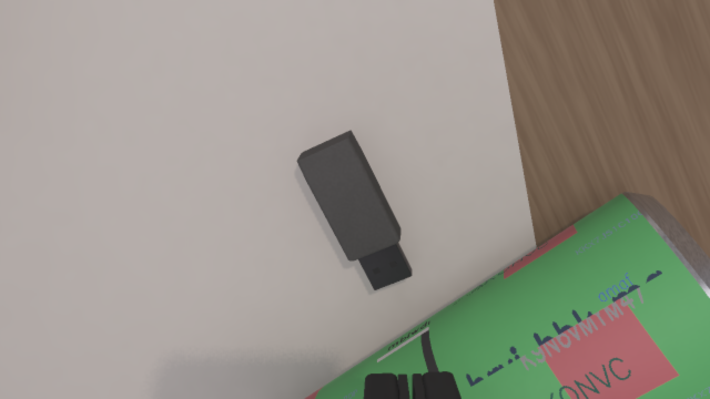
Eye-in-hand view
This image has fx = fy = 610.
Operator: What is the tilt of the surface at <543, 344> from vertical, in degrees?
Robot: 45
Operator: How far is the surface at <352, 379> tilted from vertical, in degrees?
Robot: 3
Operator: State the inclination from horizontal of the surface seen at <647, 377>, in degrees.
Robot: 10
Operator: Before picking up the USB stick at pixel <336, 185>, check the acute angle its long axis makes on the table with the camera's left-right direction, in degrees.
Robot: 64
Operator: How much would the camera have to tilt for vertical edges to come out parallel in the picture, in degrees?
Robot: 69
